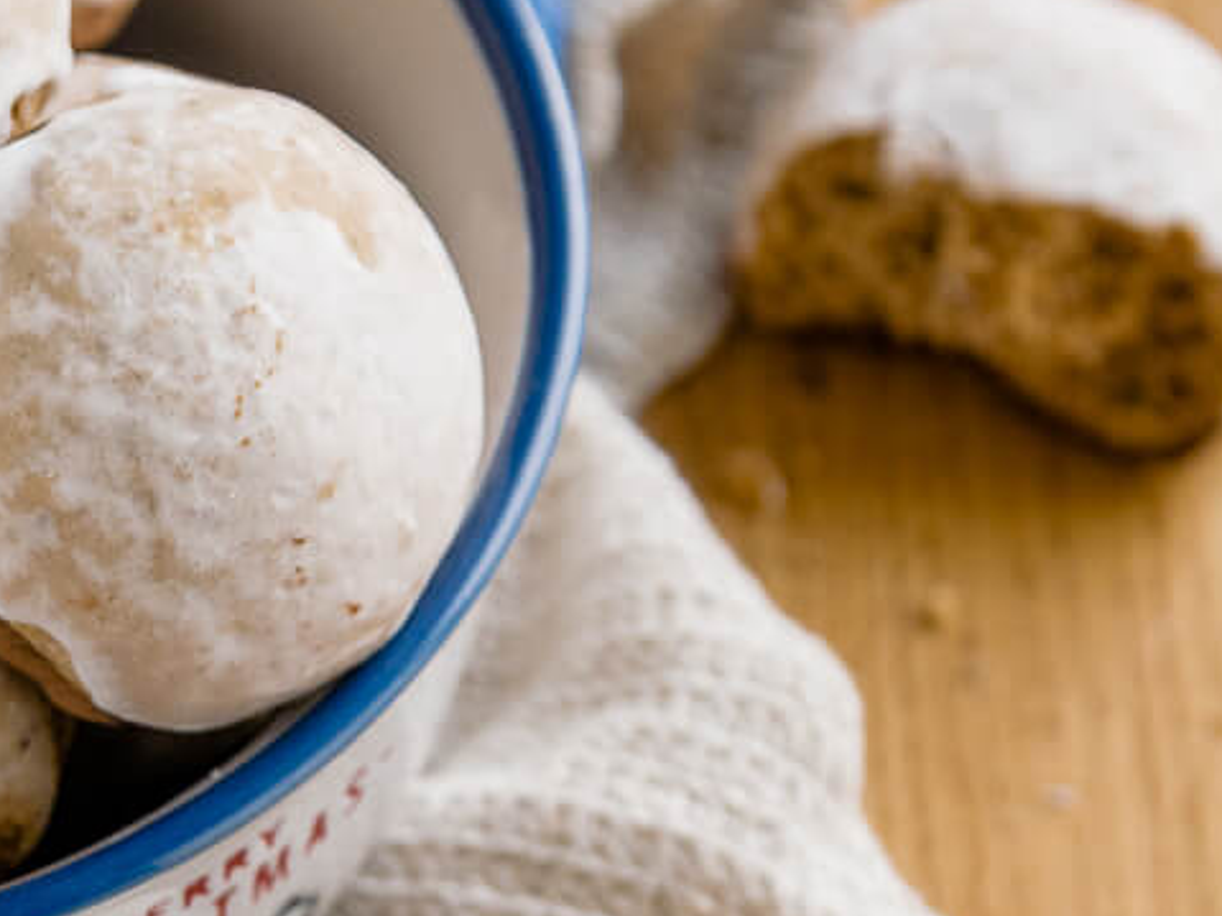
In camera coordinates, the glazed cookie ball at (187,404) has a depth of 366 millimetres.
